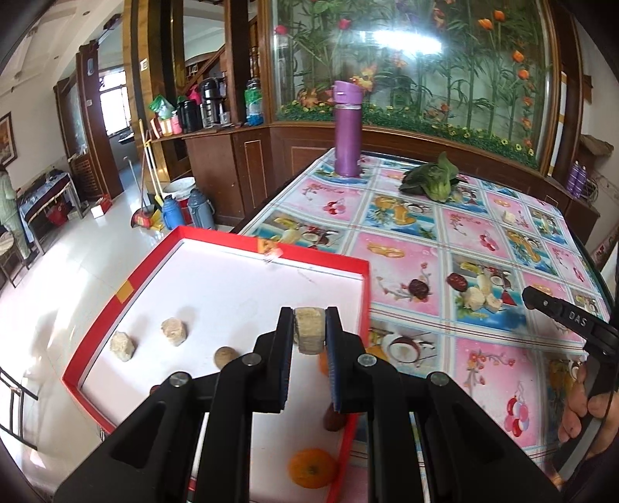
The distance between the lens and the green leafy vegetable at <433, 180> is 41 centimetres.
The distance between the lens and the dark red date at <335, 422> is 14 centimetres.
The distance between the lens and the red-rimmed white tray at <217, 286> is 26 centimetres.
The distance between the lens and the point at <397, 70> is 94 centimetres.
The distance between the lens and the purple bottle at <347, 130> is 46 centimetres.
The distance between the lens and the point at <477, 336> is 20 centimetres.
